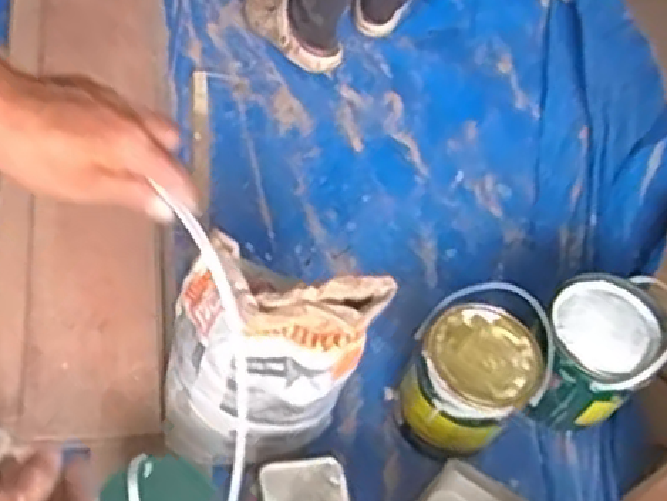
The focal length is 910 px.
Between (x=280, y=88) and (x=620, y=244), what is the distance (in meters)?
0.757

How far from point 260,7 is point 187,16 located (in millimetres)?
182

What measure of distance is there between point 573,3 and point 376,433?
127.4 centimetres

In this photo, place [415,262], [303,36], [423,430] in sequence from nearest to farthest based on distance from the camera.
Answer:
[423,430] < [415,262] < [303,36]

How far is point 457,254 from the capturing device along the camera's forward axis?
1775 millimetres

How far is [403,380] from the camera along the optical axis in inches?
63.24

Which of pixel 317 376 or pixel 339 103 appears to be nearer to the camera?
pixel 317 376

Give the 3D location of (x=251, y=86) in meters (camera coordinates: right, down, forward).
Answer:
(-0.180, -0.357, 1.977)

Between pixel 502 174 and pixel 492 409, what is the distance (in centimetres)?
73.0

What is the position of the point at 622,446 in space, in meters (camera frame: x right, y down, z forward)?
(0.467, 0.321, 1.600)

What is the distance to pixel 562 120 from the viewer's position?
2077mm

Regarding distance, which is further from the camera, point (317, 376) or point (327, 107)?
point (327, 107)

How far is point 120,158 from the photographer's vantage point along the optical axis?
529 millimetres

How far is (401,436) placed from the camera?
156.6 centimetres

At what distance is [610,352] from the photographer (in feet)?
4.906

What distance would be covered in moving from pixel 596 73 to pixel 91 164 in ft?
5.832

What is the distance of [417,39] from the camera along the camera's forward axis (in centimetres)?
224.6

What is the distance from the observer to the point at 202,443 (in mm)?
1407

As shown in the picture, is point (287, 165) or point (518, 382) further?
point (287, 165)

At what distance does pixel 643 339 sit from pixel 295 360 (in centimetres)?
58.3

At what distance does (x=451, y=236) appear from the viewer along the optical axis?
5.939ft

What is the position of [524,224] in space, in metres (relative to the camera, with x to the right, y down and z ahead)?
(0.373, -0.053, 1.903)

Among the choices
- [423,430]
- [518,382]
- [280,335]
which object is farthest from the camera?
[423,430]
